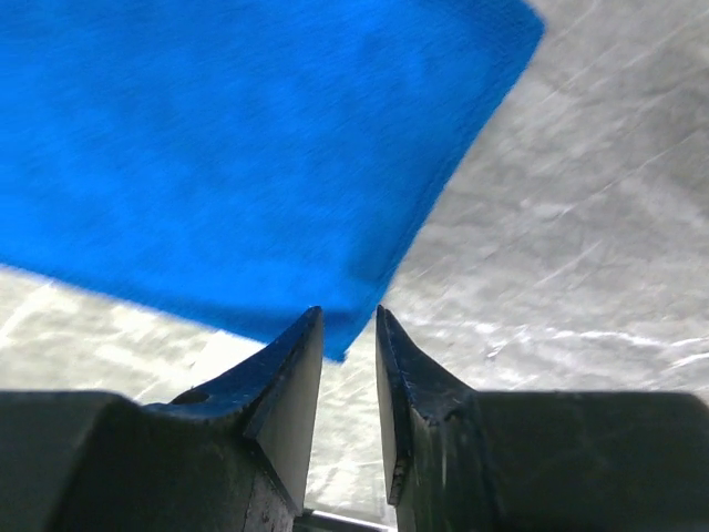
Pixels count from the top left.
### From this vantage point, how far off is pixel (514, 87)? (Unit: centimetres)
About 11.7 centimetres.

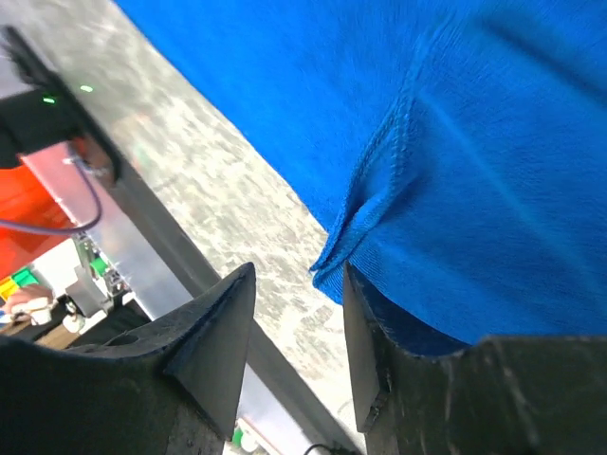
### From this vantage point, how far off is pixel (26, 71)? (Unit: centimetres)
About 43.3 centimetres.

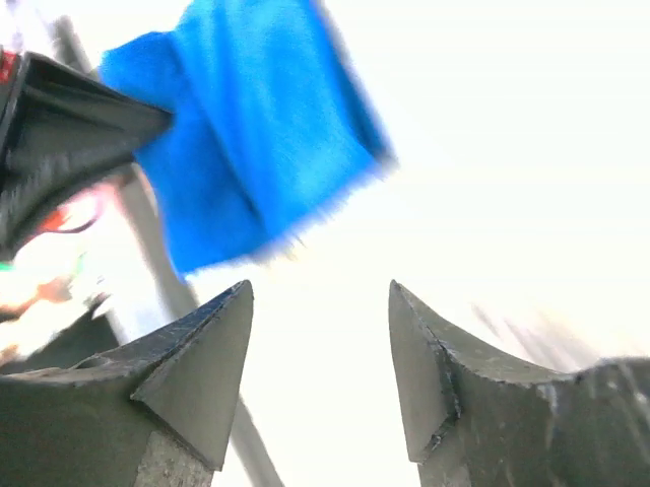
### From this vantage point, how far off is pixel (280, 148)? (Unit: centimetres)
About 20.3 centimetres.

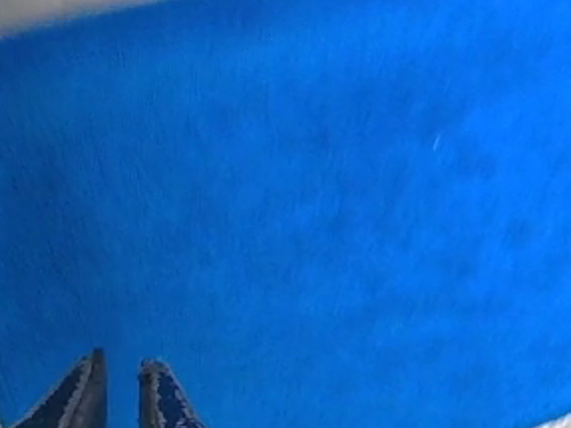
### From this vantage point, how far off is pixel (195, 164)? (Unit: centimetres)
About 17.8 centimetres.

